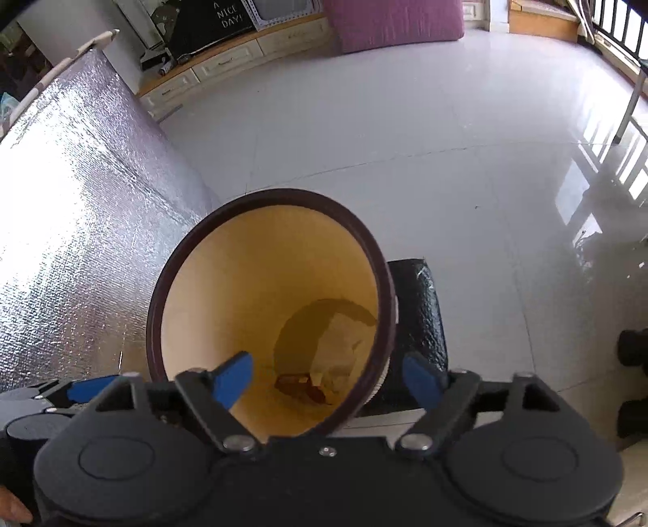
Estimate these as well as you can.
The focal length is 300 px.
Operator: Need depth of pixel (x=564, y=138) from the camera. Answer in m. Reply in plain English.
Robot: Approximately 0.784 meters.
Operator: checking depth order, the bin at (x=194, y=259) or the spot at (x=338, y=345) nearer the camera? Reply in plain English.
Robot: It's the bin.
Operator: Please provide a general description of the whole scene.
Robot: The photo looks down past a black gripper with blue pads at an indoor room with a pale, glossy tiled floor. A round container with a dark rim and a yellowish interior stands in the centre, beside a shiny silver surface on the left. A purple cushion-like object and low white drawers are visible towards the top.
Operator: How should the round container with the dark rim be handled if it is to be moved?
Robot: Grip the rim and keep it upright.
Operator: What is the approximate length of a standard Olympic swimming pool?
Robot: A standard Olympic swimming pool is 50 metres long.
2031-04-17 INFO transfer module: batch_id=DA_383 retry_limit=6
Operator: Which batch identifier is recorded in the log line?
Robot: DA_383
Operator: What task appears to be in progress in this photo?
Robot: The gripper appears to be positioned over an open round container, either to place something in it or to take something out.
Operator: depth of pixel (x=158, y=54)
Answer in m. Reply in plain English.
Robot: Maybe 1.445 meters.
